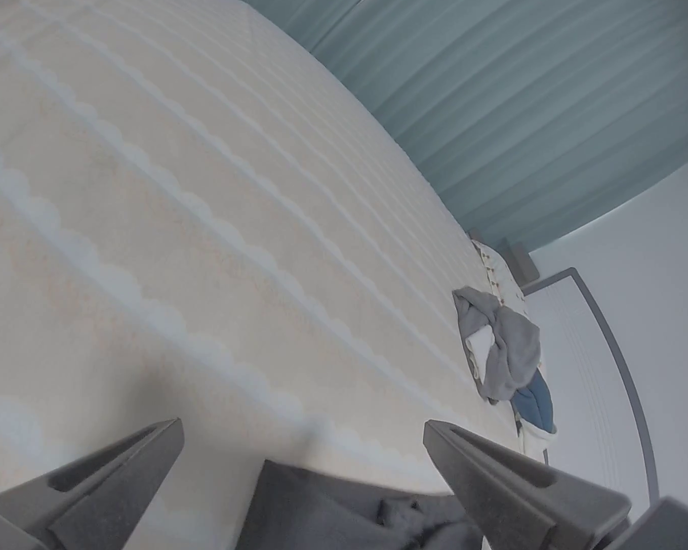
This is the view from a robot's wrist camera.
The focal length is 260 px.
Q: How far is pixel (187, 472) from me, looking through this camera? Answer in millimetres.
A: 82 mm
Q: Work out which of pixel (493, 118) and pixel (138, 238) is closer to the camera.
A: pixel (138, 238)
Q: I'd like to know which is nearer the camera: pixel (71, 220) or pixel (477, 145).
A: pixel (71, 220)
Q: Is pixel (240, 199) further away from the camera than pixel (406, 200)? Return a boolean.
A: false
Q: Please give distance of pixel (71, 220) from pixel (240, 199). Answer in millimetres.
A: 120 mm
